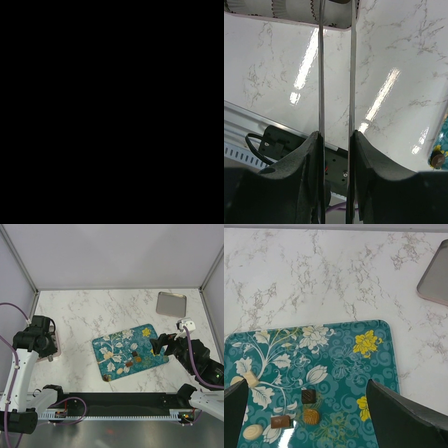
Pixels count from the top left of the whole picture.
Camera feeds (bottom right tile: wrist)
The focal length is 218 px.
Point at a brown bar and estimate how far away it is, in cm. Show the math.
Location: (280, 421)
Edge pixels: (270, 422), (291, 421)
Span in pixels = √((291 - 270)² + (422 - 421)²) = 21 px
Actual span ≈ 3.9 cm
Depth = focal length × actual span / span in pixels = 218 × 3.9 / 21 = 40.5 cm
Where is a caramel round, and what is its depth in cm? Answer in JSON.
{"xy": [311, 416], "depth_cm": 39.2}
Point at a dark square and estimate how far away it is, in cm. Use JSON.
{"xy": [307, 396], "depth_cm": 41.4}
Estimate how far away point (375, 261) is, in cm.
54.9
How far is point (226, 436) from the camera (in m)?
0.111
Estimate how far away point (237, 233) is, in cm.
73.9
